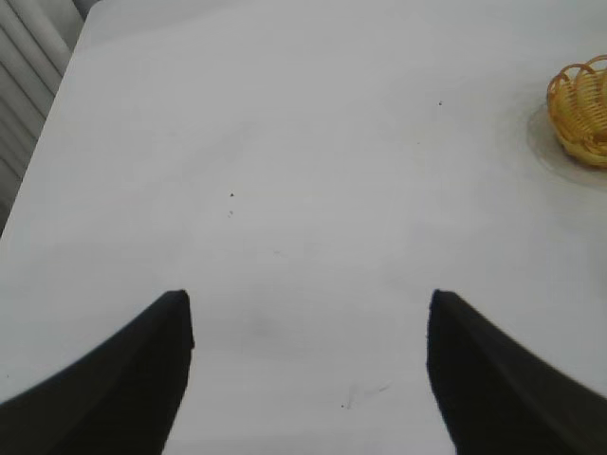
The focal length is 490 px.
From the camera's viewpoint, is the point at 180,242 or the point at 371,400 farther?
the point at 180,242

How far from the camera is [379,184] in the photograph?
433 mm

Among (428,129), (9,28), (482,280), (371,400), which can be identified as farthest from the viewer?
(9,28)

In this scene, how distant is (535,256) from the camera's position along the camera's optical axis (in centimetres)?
38.4

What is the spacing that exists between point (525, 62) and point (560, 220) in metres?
0.201

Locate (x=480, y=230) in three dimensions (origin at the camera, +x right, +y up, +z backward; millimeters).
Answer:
(139, -13, -400)

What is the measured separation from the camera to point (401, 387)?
334mm

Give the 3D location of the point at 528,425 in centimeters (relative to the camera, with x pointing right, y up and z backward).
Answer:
(3.0, -2.9, -6.9)

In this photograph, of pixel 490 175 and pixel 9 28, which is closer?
pixel 490 175

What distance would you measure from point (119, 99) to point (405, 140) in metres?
0.299

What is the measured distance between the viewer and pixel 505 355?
0.294 ft

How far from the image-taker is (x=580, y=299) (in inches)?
14.21

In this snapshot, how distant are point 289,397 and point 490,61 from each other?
39.7 cm

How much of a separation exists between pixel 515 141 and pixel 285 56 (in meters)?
0.256

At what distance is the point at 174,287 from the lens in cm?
38.5

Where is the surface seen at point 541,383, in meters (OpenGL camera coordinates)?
(0.038, -0.027, -0.080)

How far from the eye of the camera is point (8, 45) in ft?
1.929

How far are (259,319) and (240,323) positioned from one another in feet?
0.047

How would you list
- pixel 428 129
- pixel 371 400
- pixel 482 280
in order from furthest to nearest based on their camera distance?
pixel 428 129, pixel 482 280, pixel 371 400

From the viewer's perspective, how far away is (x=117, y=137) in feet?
1.583

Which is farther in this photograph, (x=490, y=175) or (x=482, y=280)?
(x=490, y=175)

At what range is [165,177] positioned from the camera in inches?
17.70

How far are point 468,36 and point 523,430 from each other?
54.9 cm
